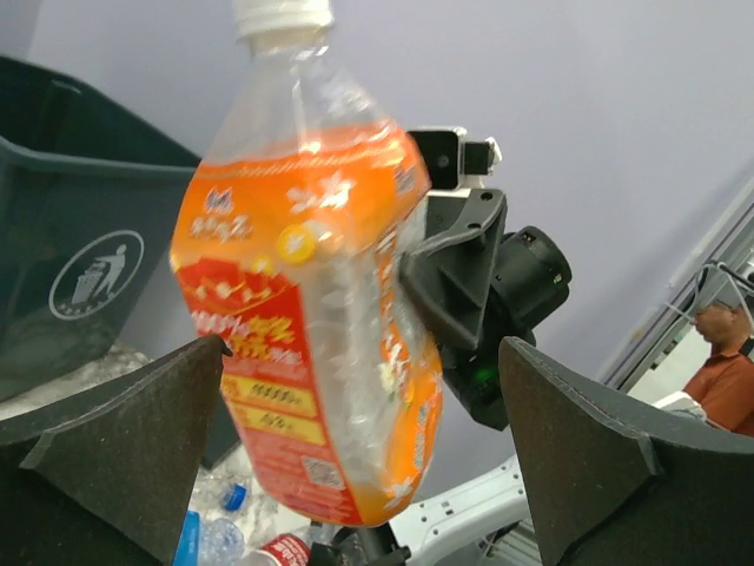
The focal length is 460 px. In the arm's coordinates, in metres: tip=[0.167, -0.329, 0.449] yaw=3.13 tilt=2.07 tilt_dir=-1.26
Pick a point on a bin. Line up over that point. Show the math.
Bin: pixel (92, 182)
Where the gripper would land: (358, 350)
Offset right in the picture: about -0.253 m
Offset up in the picture: about 0.313 m
Picture right, in the arm's axes = (cos(yaw), sin(yaw)) = (cos(3.13), sin(3.13)) = (-1.000, 0.012)
Picture up, in the arm's axes = (-sin(yaw), cos(yaw)) = (-0.012, -1.000)
Move = offset right * picture right + offset up * picture up = -0.253 * (-1.000, 0.012) + 0.313 * (-0.012, -1.000) = (0.249, -0.316) m
Target = tip + move = (0.167, -0.329) + (0.249, -0.316) = (0.416, -0.645) m
Length of the move = sqrt(0.249^2 + (-0.316)^2) = 0.402 m
Lined up before the move (within 0.02 m)? 0.402 >= 0.02, so no
